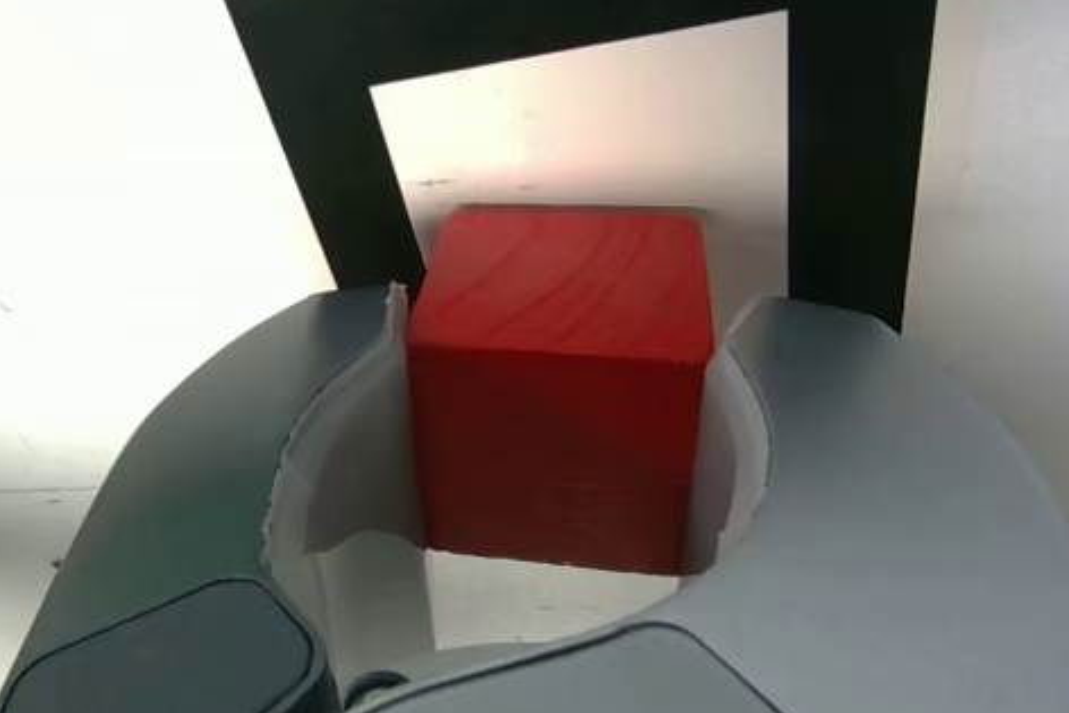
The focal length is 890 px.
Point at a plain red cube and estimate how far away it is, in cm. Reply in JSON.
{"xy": [560, 333], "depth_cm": 11.4}
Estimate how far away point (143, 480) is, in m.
0.088
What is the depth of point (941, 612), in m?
0.062
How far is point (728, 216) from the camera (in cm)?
14.2
